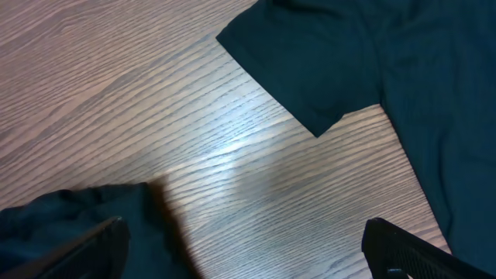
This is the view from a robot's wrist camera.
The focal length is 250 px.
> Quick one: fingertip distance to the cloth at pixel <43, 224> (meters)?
0.304 m
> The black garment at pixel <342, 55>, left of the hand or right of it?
Right
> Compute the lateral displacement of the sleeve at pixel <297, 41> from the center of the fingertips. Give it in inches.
Right by 2.1 in
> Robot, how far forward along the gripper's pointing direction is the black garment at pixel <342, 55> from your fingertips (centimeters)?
21.0 cm
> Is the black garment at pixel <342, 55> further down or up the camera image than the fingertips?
Up
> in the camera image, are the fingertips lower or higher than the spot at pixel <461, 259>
Higher
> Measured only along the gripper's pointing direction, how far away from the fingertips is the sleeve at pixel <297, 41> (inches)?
8.6 in
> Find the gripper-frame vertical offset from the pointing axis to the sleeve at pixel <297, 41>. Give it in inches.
Up by 2.1 in
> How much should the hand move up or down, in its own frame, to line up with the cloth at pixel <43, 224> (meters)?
Down by 0.135 m
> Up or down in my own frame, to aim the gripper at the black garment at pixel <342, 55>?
Up
